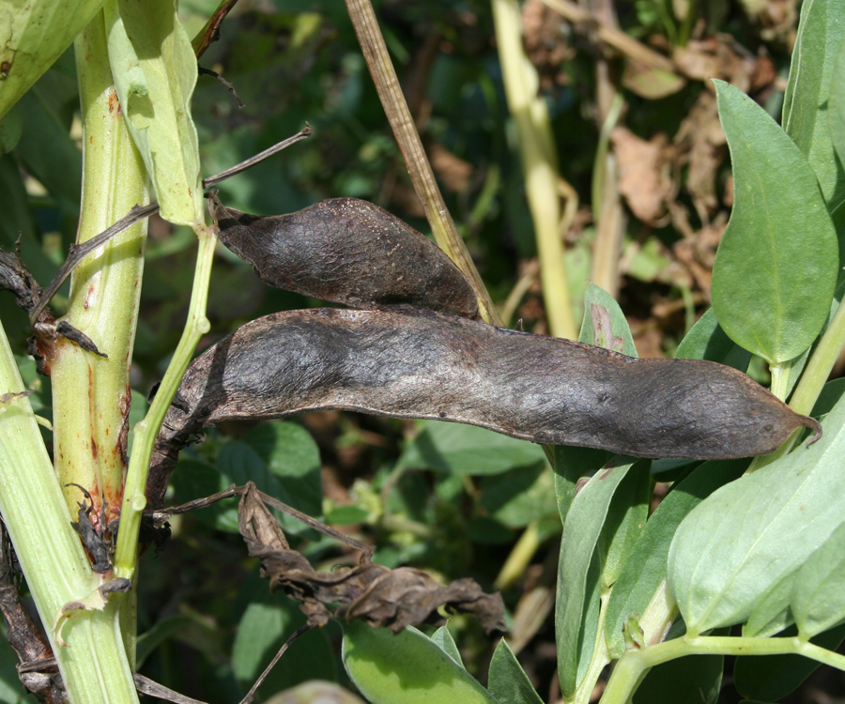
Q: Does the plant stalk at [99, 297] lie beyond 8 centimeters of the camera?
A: Yes.
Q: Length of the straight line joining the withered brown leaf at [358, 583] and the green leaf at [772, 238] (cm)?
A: 7.7 centimeters.
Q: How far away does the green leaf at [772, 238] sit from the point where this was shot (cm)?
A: 16.9 centimeters.
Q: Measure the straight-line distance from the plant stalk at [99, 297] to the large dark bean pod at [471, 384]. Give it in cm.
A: 5.7 centimeters.
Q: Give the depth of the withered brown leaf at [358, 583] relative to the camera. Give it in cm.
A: 16.4 centimeters.
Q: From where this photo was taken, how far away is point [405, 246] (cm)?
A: 18.4 centimeters.
